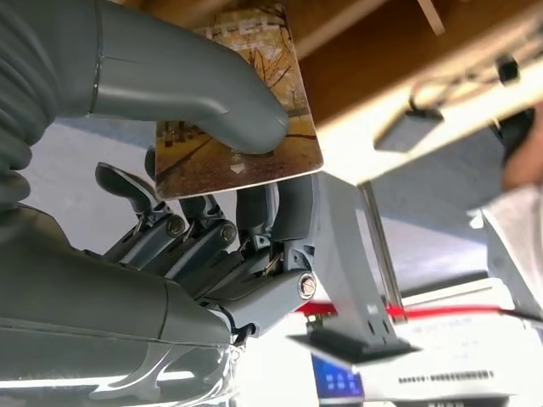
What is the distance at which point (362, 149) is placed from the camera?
1.498 ft

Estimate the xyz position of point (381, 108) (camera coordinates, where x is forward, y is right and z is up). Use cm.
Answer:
(38.3, 11.2, 9.6)

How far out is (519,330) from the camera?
631.8 cm

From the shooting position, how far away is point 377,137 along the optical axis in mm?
436

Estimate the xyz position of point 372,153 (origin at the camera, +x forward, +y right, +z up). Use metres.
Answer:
(0.470, 0.127, 0.063)

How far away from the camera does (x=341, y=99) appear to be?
38.0cm

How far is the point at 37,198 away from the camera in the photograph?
2.15 m

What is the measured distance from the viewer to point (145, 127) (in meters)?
1.66

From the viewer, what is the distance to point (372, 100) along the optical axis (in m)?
0.37

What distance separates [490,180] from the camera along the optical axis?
8.817ft

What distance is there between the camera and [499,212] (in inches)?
33.44
